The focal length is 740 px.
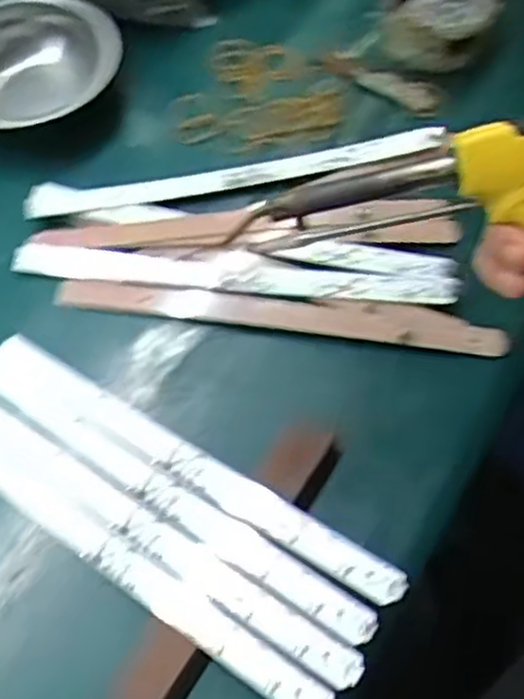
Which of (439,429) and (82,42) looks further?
(82,42)

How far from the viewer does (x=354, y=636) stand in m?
0.363

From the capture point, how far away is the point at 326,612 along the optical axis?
1.216ft

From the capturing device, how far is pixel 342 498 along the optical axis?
43.0 cm

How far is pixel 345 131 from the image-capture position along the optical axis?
0.546 m

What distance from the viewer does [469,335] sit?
1.537 ft

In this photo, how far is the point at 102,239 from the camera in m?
0.505

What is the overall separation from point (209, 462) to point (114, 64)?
354mm

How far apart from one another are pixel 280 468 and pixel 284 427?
28 mm

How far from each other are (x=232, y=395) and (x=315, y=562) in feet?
0.403

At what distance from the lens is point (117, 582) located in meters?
0.390

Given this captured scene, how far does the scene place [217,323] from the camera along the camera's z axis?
18.84 inches

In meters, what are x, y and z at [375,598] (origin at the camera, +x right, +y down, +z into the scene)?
(0.057, 0.126, 0.372)

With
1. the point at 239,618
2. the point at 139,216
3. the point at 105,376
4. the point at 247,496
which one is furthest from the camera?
the point at 139,216

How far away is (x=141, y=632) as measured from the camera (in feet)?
1.246

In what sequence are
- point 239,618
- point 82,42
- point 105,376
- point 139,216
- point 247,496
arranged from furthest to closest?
point 82,42, point 139,216, point 105,376, point 247,496, point 239,618

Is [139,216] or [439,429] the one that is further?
[139,216]

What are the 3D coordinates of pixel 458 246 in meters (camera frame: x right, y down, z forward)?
(0.131, -0.068, 0.503)

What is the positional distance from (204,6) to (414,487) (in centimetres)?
42.2

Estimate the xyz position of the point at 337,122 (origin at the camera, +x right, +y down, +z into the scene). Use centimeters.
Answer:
(5.6, -16.9, 56.0)

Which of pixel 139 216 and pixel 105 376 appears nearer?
pixel 105 376

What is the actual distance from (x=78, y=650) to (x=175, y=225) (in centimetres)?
27.9

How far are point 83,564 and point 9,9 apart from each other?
1.439 ft
